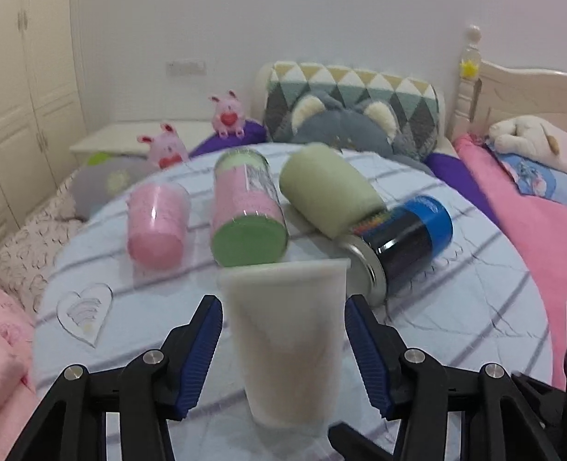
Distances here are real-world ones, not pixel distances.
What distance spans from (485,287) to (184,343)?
275 millimetres

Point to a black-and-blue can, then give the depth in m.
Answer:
(403, 238), 0.202 m

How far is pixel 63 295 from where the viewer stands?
0.674 feet

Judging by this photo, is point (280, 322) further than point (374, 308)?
No

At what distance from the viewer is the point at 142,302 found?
8.35 inches

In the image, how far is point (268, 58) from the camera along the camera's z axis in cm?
106.4

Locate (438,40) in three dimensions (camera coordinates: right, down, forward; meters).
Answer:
(0.614, -0.746, 0.815)

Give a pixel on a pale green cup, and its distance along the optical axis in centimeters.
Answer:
[329, 192], 25.9 centimeters

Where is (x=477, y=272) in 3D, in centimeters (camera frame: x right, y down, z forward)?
(20.1, 4.4, 24.4)

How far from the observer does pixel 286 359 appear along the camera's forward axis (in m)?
0.12

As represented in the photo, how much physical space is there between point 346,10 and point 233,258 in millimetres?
1119

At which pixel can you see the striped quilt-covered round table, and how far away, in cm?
(450, 331), 19.4 cm

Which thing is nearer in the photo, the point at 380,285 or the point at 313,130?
the point at 380,285

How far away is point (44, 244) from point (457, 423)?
130.3 cm

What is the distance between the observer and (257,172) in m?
0.27

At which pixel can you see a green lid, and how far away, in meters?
(249,241), 0.226 meters

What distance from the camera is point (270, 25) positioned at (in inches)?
38.08

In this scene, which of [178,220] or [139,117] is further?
[139,117]

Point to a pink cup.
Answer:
[156,224]

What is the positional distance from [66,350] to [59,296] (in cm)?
6.4

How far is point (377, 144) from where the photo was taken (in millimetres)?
841

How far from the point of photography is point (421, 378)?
64 millimetres

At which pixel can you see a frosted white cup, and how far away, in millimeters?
(288, 340), 113 millimeters
